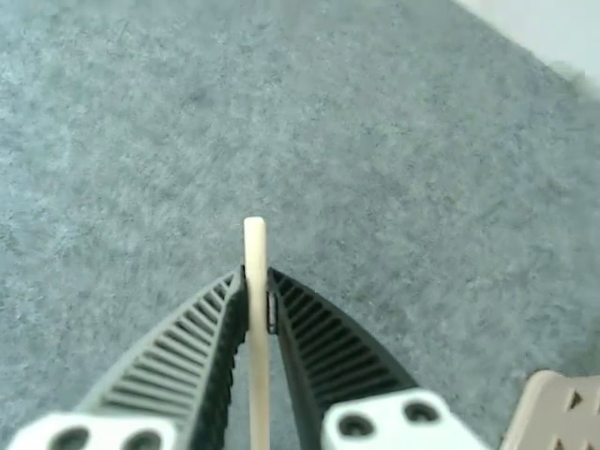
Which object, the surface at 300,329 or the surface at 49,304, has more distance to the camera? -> That would be the surface at 49,304.
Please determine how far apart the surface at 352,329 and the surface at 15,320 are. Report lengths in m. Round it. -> Around 0.16 m, point to point.
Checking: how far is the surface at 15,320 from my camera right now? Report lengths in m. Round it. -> Approximately 0.18 m.
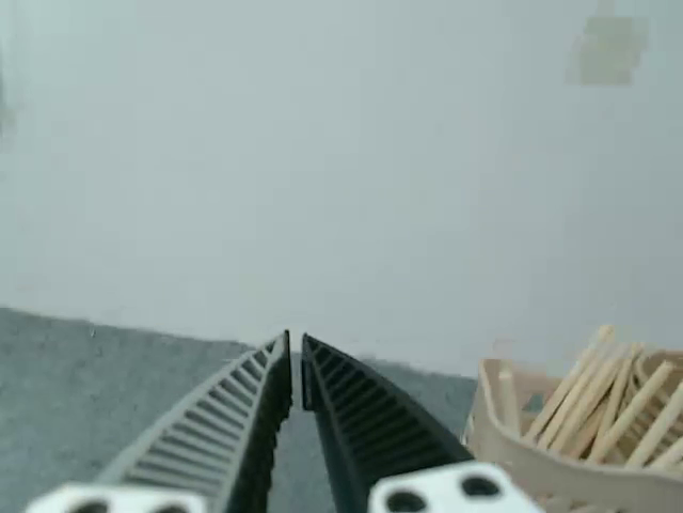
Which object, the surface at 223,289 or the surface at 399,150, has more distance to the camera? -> That would be the surface at 223,289.
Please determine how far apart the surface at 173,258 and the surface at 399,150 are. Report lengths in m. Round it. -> Around 0.26 m, point to point.
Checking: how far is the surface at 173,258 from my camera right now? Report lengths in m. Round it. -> Approximately 0.51 m.
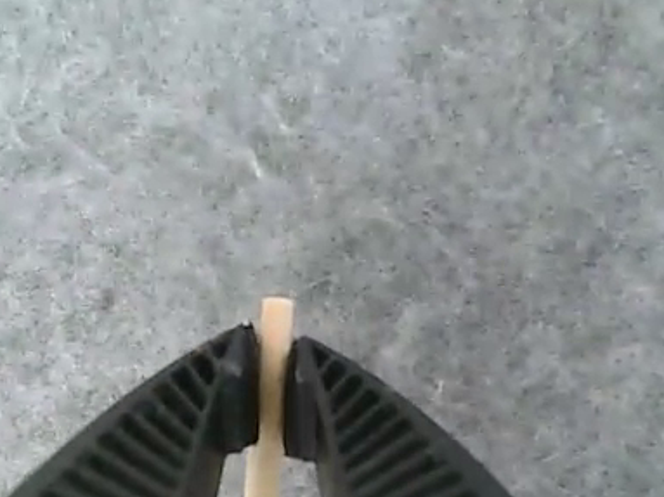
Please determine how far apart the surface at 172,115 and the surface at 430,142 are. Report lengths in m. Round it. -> Around 0.06 m, point to point.
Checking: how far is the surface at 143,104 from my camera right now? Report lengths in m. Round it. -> Approximately 0.18 m.
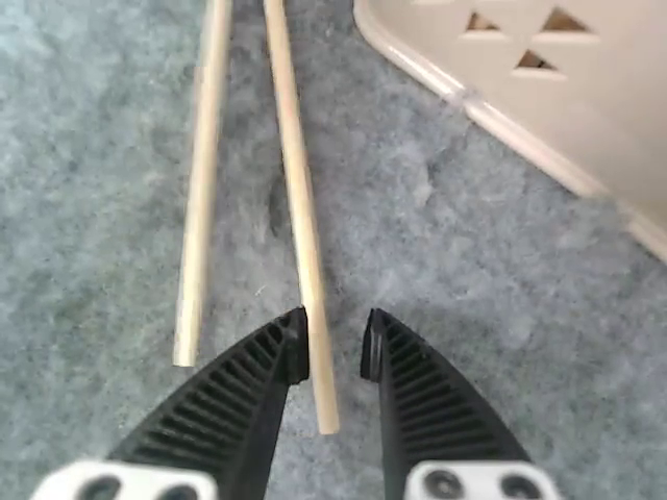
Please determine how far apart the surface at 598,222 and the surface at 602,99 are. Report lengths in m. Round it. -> Around 0.04 m, point to point.
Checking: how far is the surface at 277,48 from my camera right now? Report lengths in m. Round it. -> Approximately 0.15 m.
